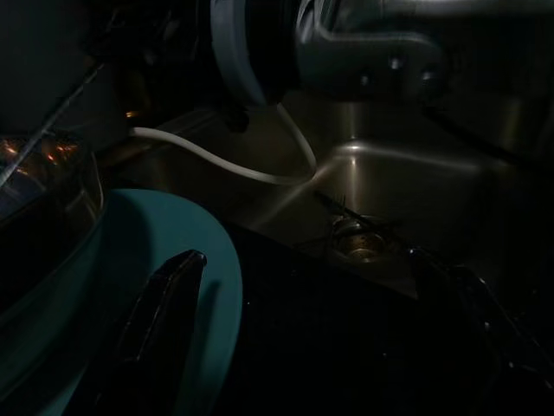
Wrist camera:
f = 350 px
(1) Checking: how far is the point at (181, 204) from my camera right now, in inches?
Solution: Close to 8 in.
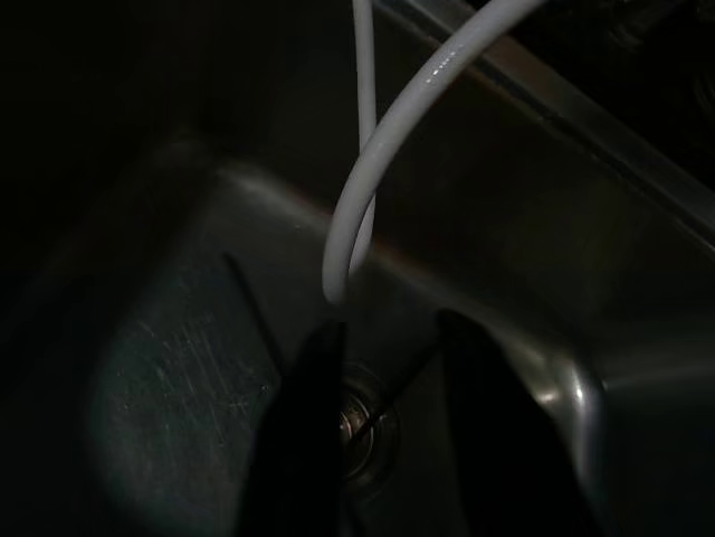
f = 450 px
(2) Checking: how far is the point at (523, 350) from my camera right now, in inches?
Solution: Close to 15 in.
